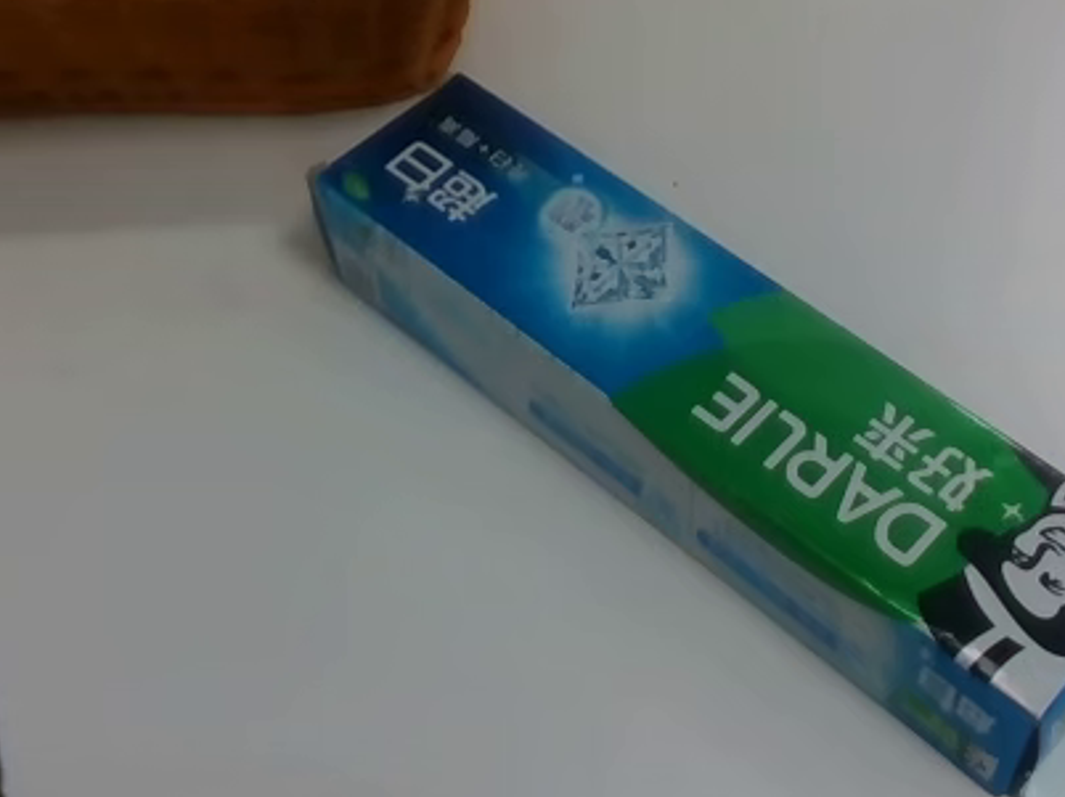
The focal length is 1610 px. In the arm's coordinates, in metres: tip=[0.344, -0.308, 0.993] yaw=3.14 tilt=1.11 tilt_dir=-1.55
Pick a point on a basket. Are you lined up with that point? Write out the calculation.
Basket: pixel (165, 1)
Spot straight below the gripper: below the image
Gap right in the image ≈ -0.124 m
Gap up in the image ≈ 0.307 m
Image right, in the arm's axes = (cos(yaw), sin(yaw)) = (cos(3.14), sin(3.14)) = (-1.000, 0.002)
Image up, in the arm's axes = (-sin(yaw), cos(yaw)) = (-0.002, -1.000)
Move = gap right × image right + gap up × image up = -0.124 × (-1.000, 0.002) + 0.307 × (-0.002, -1.000) = (0.123, -0.307) m
Target = tip + move = (0.344, -0.308) + (0.123, -0.307) = (0.467, -0.615) m
Distance to move = √(0.123² + (-0.307)²) = 0.331 m
Lined up (within 0.02 m)? 0.331 ≥ 0.02, so no
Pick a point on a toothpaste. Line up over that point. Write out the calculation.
Toothpaste: pixel (740, 430)
Spot straight below the gripper: below the image
Gap right in the image ≈ 0.026 m
Gap up in the image ≈ 0.178 m
Image right, in the arm's axes = (cos(yaw), sin(yaw)) = (cos(3.14), sin(3.14)) = (-1.000, 0.002)
Image up, in the arm's axes = (-sin(yaw), cos(yaw)) = (-0.002, -1.000)
Move = gap right × image right + gap up × image up = 0.026 × (-1.000, 0.002) + 0.178 × (-0.002, -1.000) = (-0.026, -0.178) m
Target = tip + move = (0.344, -0.308) + (-0.026, -0.178) = (0.318, -0.486) m
Distance to move = √((-0.026)² + (-0.178)²) = 0.180 m
Lined up before the move (within 0.02 m)? 0.180 ≥ 0.02, so no
